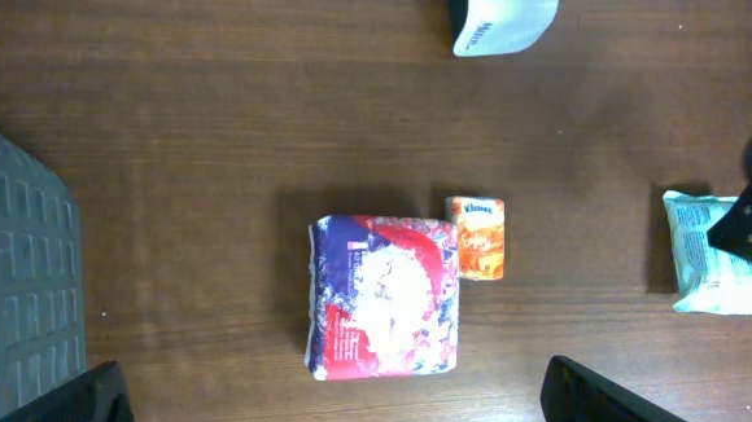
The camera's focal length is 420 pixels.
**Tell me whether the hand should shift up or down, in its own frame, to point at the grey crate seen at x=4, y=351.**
Down

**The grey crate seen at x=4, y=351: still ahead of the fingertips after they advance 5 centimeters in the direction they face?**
Yes

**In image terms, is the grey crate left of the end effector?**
Yes

